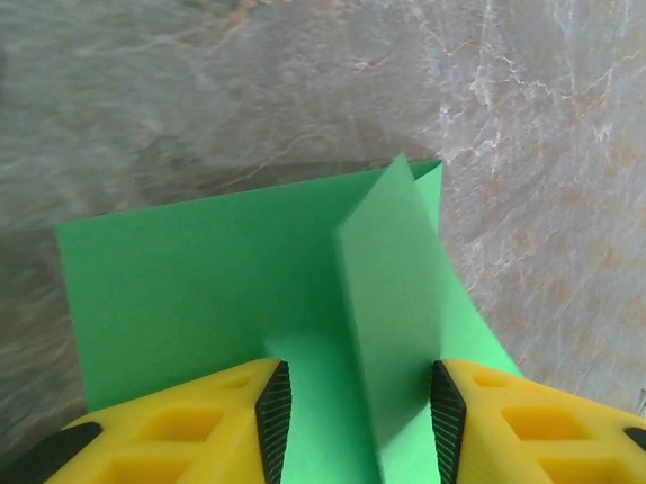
> Please report the distance between the fingertips and the green sheet at 326,275. No need to be exact.
2cm.
